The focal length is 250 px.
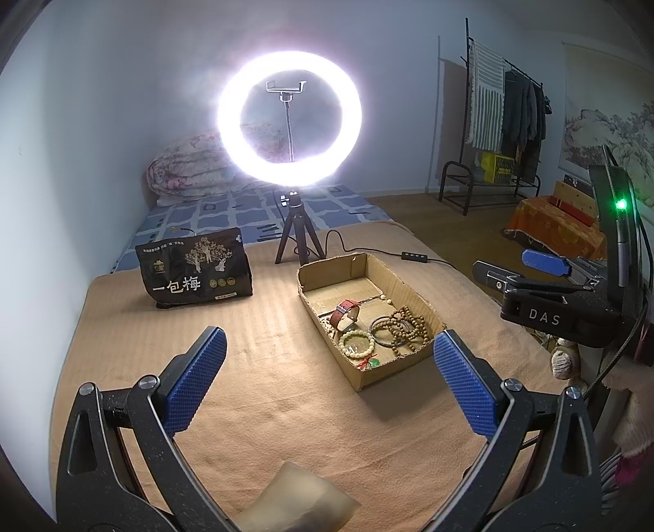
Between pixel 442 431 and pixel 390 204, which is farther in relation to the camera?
pixel 390 204

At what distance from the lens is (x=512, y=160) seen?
1.779 metres

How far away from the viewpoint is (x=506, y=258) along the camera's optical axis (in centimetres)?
125.1

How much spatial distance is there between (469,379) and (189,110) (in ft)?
5.558

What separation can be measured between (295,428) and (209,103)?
5.331 ft

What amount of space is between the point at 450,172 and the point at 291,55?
2089mm

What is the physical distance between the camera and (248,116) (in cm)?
122.8

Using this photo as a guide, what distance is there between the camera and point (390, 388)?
1.086 ft

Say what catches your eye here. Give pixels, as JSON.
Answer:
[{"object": "cardboard box", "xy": [413, 289]}]

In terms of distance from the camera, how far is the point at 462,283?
21.42 inches

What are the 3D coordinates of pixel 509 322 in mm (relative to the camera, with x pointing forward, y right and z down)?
(424, 386, 137)

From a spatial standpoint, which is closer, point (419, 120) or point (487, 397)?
point (487, 397)

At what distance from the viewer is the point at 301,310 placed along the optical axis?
47.8 cm

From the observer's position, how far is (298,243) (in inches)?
20.61

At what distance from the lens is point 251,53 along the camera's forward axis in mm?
1116

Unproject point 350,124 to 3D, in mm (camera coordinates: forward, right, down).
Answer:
(419, 41, -248)

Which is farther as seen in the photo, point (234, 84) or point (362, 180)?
point (362, 180)

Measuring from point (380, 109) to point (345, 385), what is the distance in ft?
6.266
